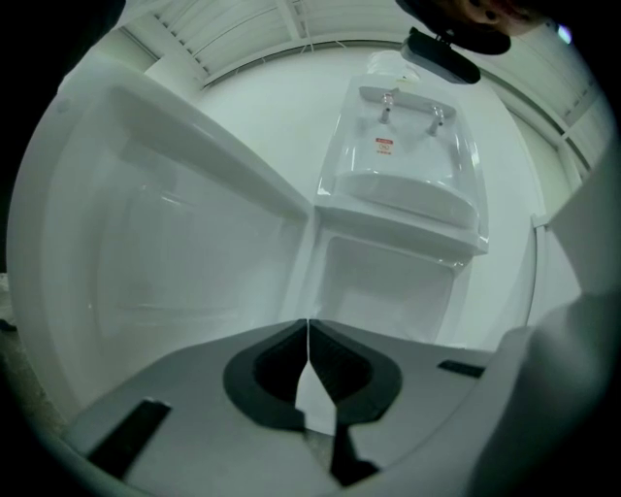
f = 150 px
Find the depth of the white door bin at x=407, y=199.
17 cm, roughly.

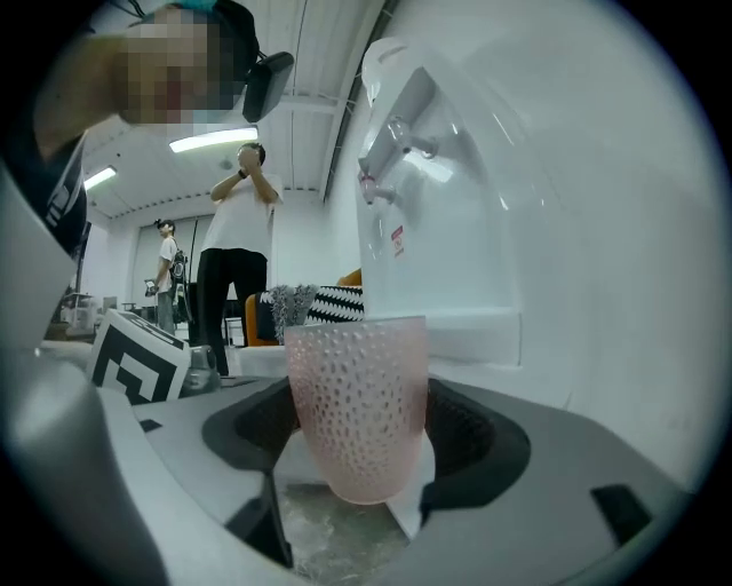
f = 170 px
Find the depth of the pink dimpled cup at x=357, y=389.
6 cm, roughly.

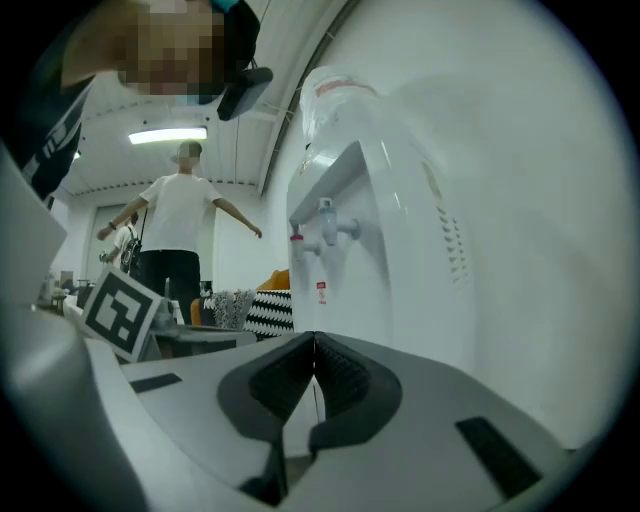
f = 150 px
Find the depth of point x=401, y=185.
12 cm, roughly.

